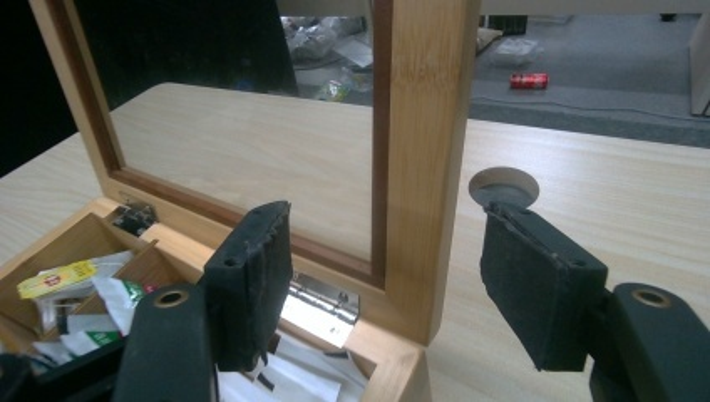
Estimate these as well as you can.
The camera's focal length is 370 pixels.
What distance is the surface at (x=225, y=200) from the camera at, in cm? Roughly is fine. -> ~18 cm.
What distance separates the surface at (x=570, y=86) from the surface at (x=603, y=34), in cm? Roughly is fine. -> ~49 cm.
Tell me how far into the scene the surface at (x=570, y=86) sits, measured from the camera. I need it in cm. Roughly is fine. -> ~141 cm.
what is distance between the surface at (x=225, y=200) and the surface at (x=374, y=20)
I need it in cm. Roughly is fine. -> ~12 cm.
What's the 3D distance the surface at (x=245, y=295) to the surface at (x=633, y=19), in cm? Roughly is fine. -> ~228 cm.
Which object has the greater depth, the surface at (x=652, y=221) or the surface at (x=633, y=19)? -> The surface at (x=633, y=19).
